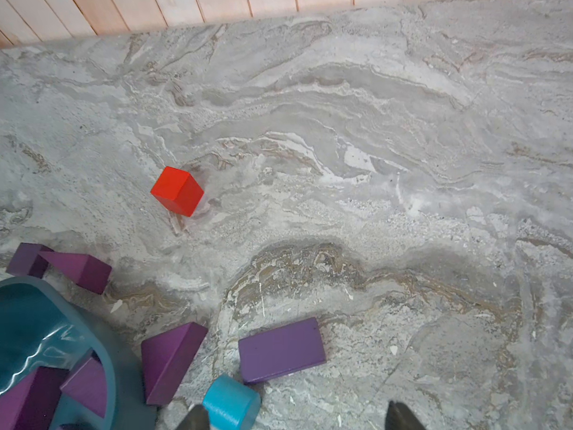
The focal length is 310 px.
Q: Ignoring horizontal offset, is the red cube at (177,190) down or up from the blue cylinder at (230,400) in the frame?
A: Up.
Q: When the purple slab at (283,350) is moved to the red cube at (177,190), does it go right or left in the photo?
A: Left.
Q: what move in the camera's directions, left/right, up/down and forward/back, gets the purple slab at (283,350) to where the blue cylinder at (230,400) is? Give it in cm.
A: 3.4 centimetres to the left, then 2.4 centimetres down, then 2.0 centimetres back.
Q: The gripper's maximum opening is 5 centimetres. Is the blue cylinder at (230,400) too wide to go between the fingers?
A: No.
